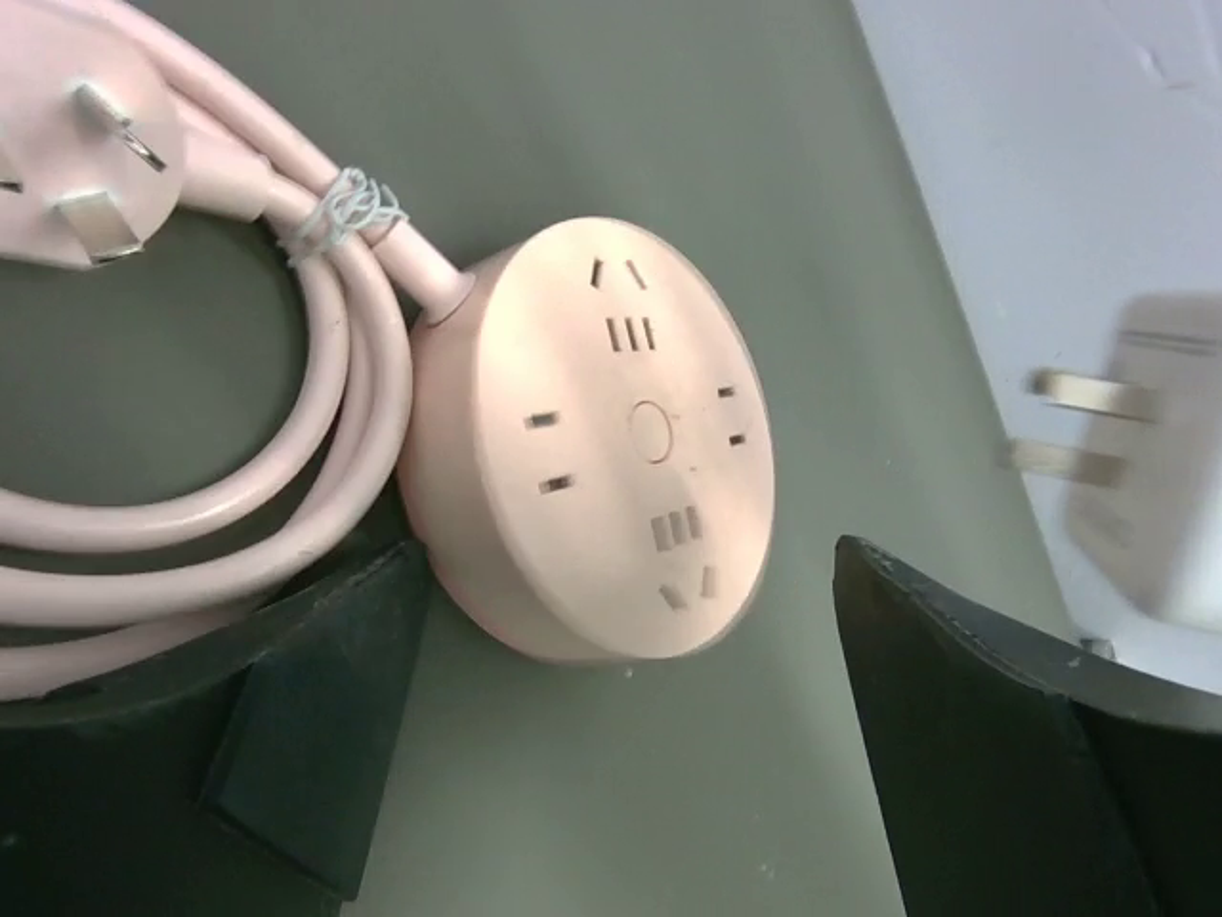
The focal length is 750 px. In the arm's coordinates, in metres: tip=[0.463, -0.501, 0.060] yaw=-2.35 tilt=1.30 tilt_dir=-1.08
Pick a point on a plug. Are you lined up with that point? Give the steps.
Plug: pixel (90, 132)
Going straight down, the gripper lands at: (607, 558)
Error right in the image ≈ -0.099 m
Error up in the image ≈ 0.043 m
Image right, in the arm's axes = (cos(yaw), sin(yaw)) = (cos(-2.35), sin(-2.35)) = (-0.703, -0.711)
Image up, in the arm's axes = (-sin(yaw), cos(yaw)) = (0.711, -0.703)
Move = error right * image right + error up * image up = -0.099 * (-0.703, -0.711) + 0.043 * (0.711, -0.703) = (0.100, 0.040) m
Goal = tip + move = (0.463, -0.501) + (0.100, 0.040) = (0.563, -0.461) m
Length of the move = sqrt(0.100^2 + 0.040^2) = 0.108 m
Lined up (within 0.02 m)? 0.108 >= 0.02, so no
